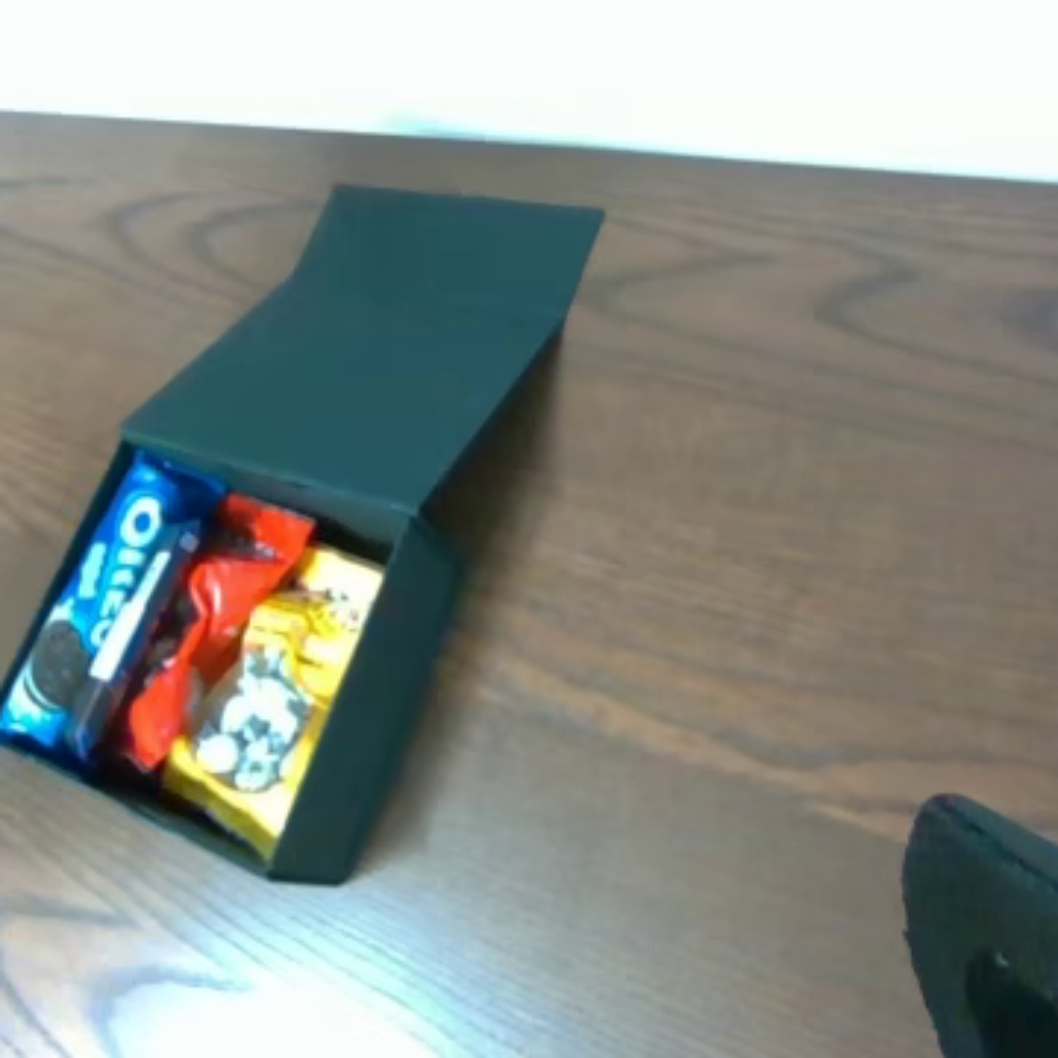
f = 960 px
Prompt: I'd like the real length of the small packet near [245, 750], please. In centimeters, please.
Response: around 15.0cm

